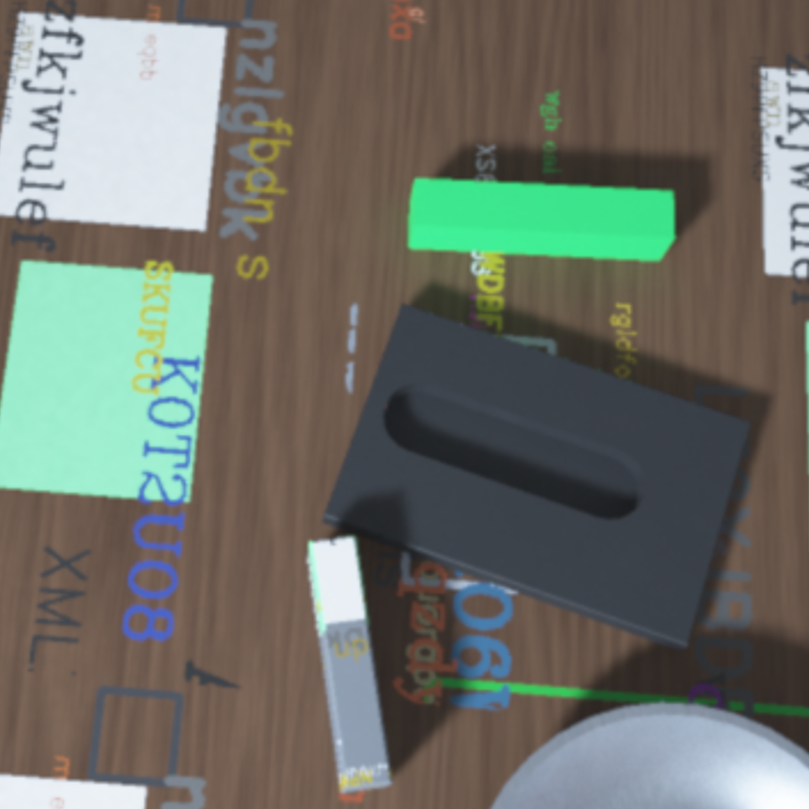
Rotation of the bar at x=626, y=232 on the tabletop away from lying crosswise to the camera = 1 degree
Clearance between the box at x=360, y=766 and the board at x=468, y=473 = 0.2 inches
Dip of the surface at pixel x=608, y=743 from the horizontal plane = 48 degrees
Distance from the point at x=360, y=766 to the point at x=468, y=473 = 3.5 inches
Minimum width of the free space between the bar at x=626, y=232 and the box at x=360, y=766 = 3.8 inches
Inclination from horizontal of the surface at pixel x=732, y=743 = 51 degrees
